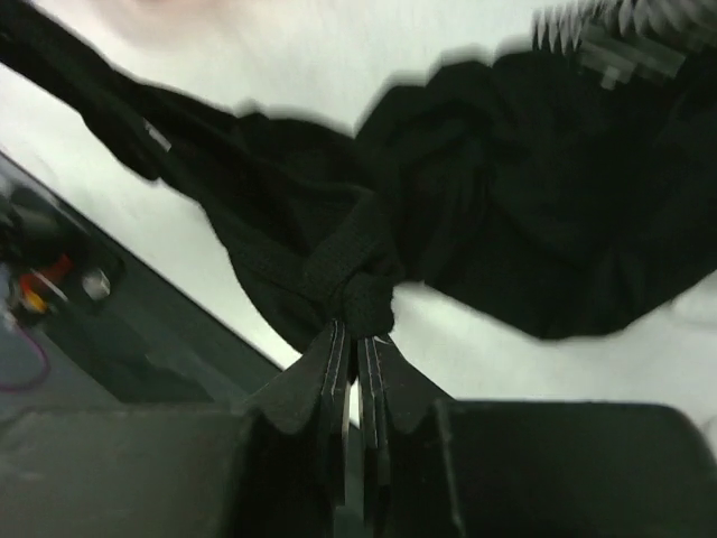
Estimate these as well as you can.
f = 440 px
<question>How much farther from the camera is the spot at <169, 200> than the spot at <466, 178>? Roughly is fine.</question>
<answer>96 mm</answer>
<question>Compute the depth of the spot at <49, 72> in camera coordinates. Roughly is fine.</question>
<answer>172 mm</answer>
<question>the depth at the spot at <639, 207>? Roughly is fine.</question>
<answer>291 mm</answer>
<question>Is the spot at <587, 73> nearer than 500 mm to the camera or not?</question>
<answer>yes</answer>
